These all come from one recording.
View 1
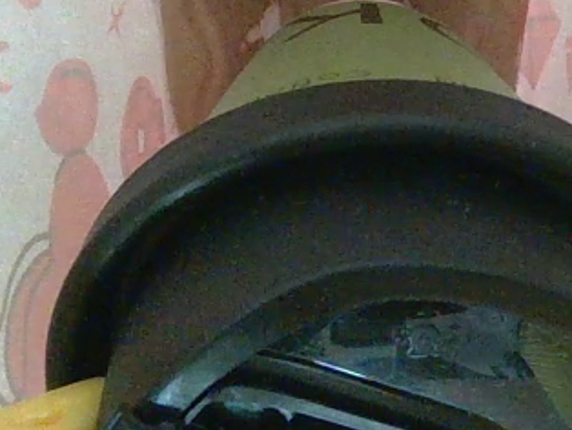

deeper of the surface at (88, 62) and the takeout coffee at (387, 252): the surface at (88, 62)
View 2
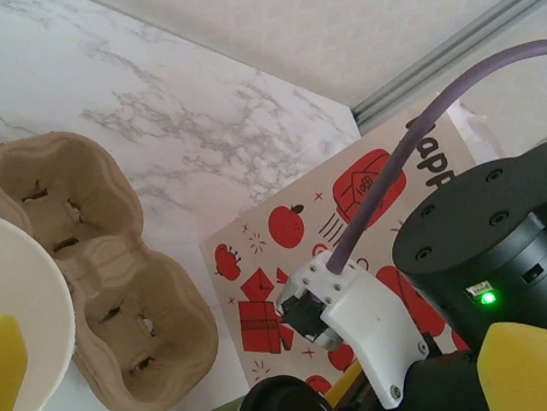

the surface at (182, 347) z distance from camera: 35.2 cm
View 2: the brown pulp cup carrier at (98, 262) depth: 30.8 cm
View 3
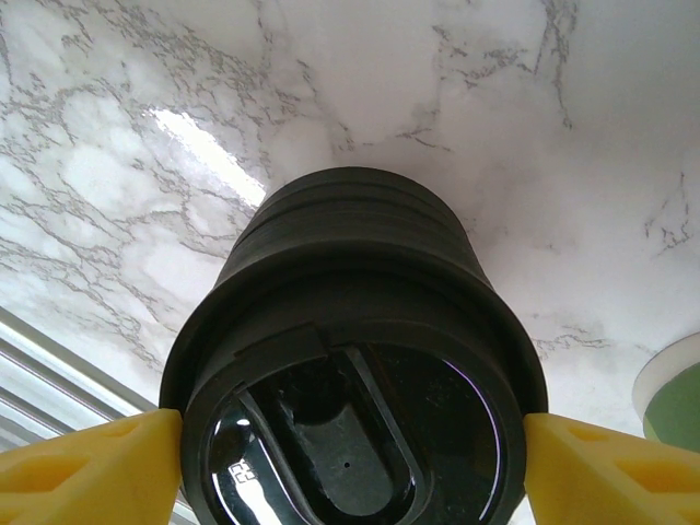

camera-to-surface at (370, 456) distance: 8.4 cm
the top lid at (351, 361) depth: 7.7 cm
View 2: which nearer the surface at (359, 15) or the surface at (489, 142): the surface at (489, 142)
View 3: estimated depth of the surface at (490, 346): 8.7 cm
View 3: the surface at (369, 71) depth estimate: 12.9 cm
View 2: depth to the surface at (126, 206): 35.1 cm
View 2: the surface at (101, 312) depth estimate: 32.7 cm
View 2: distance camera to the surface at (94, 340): 28.4 cm
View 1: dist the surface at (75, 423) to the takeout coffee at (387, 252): 4.1 cm
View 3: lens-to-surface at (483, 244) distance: 15.5 cm
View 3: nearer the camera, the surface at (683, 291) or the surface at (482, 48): the surface at (482, 48)
